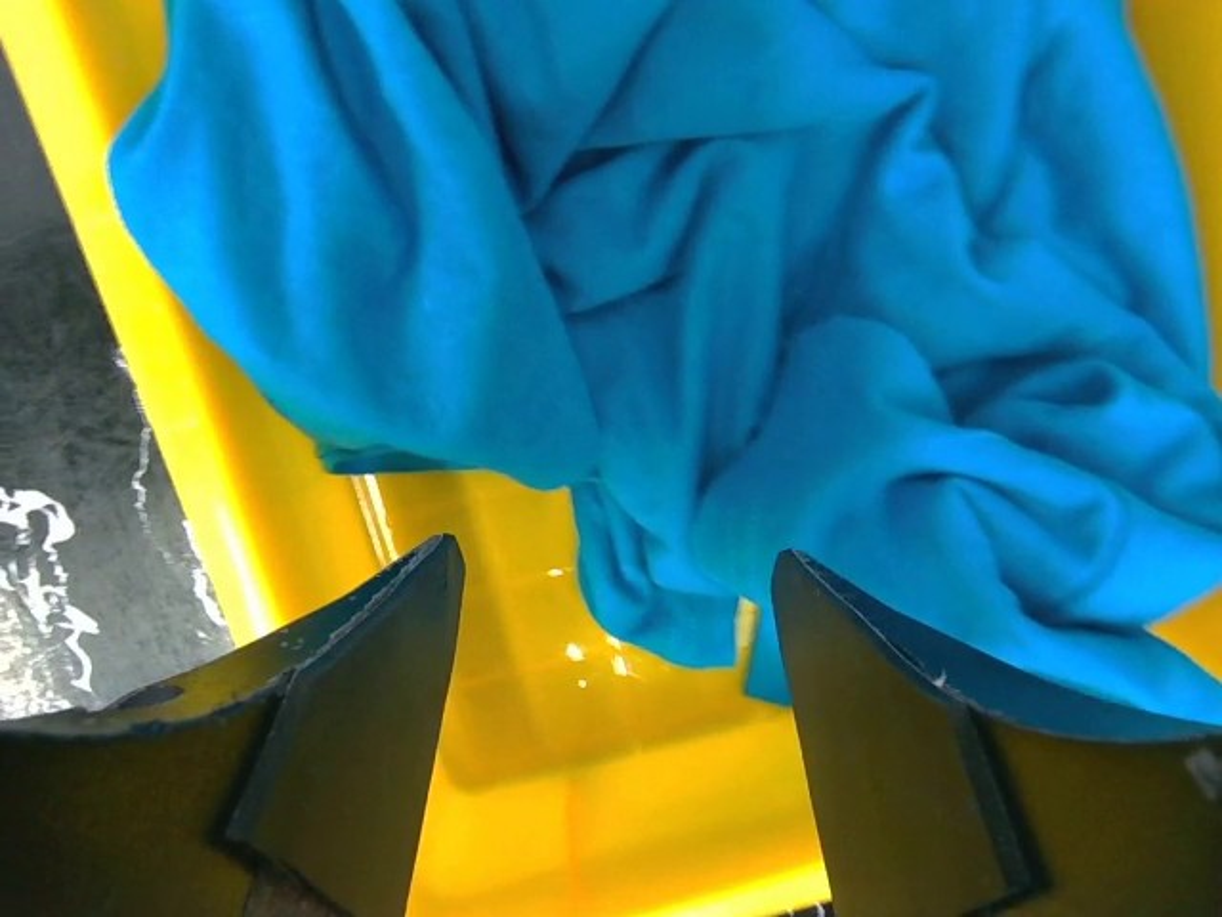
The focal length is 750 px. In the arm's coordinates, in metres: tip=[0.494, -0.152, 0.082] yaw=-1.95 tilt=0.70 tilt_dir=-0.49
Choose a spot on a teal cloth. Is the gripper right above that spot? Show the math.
Teal cloth: at (825, 277)
Spot straight below the gripper: (595, 509)
Gap right in the picture ≈ 0.057 m
Gap up in the picture ≈ 0.058 m
Picture right, in the arm's axes = (cos(yaw), sin(yaw)) = (cos(-1.95), sin(-1.95)) = (-0.370, -0.929)
Picture up, in the arm's axes = (-sin(yaw), cos(yaw)) = (0.929, -0.370)
Move = gap right × picture right + gap up × picture up = 0.057 × (-0.370, -0.929) + 0.058 × (0.929, -0.370) = (0.033, -0.074) m
New position = tip + move = (0.494, -0.152) + (0.033, -0.074) = (0.527, -0.226) m
Distance to move = √(0.033² + (-0.074)²) = 0.081 m
Lined up (within 0.02 m)? 0.081 ≥ 0.02, so no
